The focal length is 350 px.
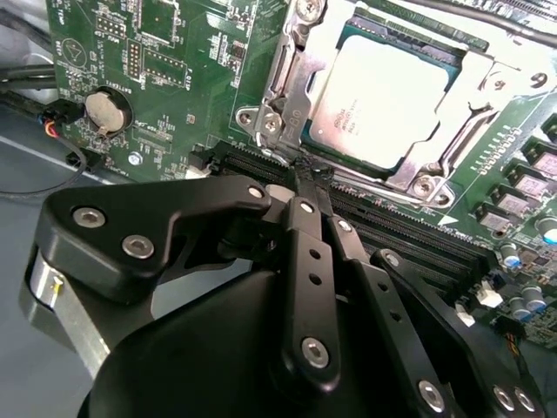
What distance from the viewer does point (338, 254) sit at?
0.356 ft

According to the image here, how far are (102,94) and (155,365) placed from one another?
14.2 cm

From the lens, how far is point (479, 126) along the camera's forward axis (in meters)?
0.126

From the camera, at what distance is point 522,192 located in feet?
0.452

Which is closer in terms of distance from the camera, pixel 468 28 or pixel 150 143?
pixel 468 28

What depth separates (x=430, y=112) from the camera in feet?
0.413

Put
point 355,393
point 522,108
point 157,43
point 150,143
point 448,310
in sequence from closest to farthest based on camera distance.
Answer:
point 355,393, point 448,310, point 522,108, point 157,43, point 150,143

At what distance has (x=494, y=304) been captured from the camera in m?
0.157

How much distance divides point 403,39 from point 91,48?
0.131m

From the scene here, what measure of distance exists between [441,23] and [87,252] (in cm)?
12.3

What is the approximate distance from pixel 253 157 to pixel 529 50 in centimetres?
11.0

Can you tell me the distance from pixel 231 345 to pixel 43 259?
43 millimetres

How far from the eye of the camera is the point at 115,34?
14.6 cm

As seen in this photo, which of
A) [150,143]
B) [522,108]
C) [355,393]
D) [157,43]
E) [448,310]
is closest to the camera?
[355,393]

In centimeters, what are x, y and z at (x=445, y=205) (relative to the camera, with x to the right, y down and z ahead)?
(7.4, -0.1, 15.2)

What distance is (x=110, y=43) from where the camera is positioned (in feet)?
0.488

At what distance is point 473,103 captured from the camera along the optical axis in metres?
0.123

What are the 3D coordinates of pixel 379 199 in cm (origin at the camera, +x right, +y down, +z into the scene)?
(4.8, -0.3, 16.1)

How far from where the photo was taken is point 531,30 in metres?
0.108

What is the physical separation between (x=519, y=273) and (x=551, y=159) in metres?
0.067

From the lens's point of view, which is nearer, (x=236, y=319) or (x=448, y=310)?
(x=236, y=319)

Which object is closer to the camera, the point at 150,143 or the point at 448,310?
the point at 448,310

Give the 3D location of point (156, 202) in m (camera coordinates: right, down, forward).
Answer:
(-0.030, -0.001, 0.085)
